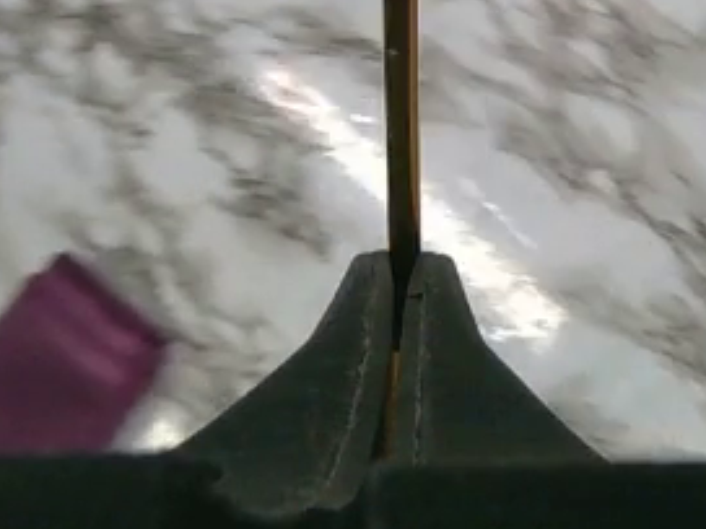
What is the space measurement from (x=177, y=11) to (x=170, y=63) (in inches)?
1.19

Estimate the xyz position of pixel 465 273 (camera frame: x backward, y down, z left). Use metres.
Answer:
(-0.482, 0.004, -0.054)

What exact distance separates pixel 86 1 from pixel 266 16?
0.360ft

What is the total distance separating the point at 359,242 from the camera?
502 millimetres

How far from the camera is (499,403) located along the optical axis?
0.09 metres

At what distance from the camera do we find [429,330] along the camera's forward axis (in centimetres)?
11.4

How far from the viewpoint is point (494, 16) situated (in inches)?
19.66

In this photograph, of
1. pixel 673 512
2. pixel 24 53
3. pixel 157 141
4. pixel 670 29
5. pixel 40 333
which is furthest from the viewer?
pixel 24 53

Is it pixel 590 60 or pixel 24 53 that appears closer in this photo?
pixel 590 60

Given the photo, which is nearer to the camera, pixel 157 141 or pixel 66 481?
pixel 66 481

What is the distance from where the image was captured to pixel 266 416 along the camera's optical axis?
0.301 feet

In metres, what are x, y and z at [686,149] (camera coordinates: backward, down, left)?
(-0.460, -0.053, -0.155)

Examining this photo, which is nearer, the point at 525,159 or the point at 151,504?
the point at 151,504

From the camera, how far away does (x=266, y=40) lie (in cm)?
53.6

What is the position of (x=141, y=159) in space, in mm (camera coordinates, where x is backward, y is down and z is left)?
(-546, -56, 110)

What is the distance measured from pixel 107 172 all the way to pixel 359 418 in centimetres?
48.3

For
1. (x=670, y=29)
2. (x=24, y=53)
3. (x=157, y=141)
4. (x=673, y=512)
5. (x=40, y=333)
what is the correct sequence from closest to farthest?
(x=673, y=512) → (x=670, y=29) → (x=40, y=333) → (x=157, y=141) → (x=24, y=53)

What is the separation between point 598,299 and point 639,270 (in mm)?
23

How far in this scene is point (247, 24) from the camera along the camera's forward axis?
54.1cm

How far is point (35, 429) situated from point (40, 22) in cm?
22.6

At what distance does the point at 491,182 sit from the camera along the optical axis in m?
0.49

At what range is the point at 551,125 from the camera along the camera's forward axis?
1.579 ft

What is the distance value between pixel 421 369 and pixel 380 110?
1.371ft
